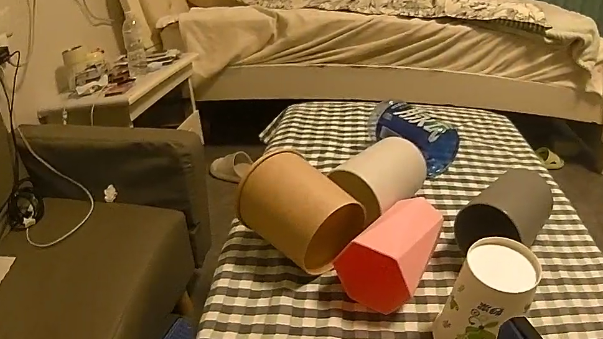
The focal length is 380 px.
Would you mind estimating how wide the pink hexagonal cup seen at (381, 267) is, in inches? 2.2 in
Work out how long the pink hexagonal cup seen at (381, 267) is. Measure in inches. 4.2 in
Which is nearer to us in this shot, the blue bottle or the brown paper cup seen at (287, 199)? The brown paper cup
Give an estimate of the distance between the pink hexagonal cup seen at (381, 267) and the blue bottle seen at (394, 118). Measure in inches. 9.8 in
